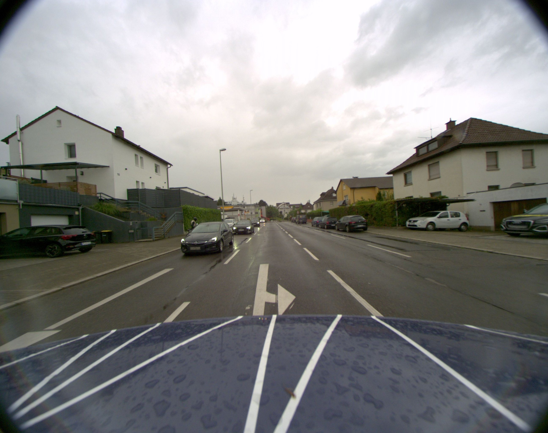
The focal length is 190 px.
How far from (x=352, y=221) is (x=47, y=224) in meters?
21.7

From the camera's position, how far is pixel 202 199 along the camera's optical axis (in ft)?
86.4

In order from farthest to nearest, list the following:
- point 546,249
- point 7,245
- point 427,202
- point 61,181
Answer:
point 61,181 → point 427,202 → point 7,245 → point 546,249

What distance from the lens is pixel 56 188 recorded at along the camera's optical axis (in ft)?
47.0

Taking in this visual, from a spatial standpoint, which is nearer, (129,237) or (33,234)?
(33,234)

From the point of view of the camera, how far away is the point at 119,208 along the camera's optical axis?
16536 mm

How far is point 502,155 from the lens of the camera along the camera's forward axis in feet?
52.3

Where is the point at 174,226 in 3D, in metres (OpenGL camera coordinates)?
(-9.23, -0.76, -17.68)

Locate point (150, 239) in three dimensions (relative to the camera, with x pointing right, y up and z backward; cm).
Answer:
(-1018, -167, -1570)

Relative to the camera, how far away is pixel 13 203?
10.4m

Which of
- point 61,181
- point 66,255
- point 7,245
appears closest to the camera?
point 7,245

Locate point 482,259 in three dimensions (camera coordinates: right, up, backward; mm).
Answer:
(7075, -1384, -6551)

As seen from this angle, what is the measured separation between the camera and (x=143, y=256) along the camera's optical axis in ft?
29.3

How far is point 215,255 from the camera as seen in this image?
8904 mm

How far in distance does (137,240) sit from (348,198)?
39013 millimetres

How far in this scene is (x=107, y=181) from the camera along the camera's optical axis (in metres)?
17.0

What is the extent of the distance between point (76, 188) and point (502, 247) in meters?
25.0

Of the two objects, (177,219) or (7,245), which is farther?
(177,219)

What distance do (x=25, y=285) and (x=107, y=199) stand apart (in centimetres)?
1463

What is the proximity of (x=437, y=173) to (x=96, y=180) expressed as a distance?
3143 cm

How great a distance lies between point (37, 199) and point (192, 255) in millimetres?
11757

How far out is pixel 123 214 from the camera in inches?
629

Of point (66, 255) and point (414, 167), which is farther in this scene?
point (414, 167)
